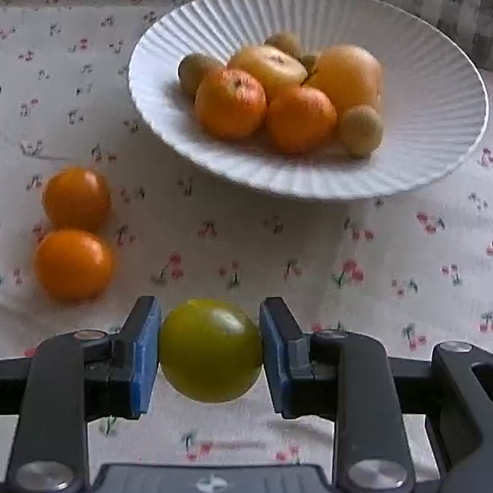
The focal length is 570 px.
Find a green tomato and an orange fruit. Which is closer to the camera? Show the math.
Green tomato: pixel (211, 354), depth ~ 12.6 cm
Orange fruit: pixel (72, 262), depth ~ 24.9 cm
Compare the depths: 12.6 < 24.9
Answer: green tomato
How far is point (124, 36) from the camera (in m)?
0.424
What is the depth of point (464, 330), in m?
0.248
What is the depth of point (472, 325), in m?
0.250
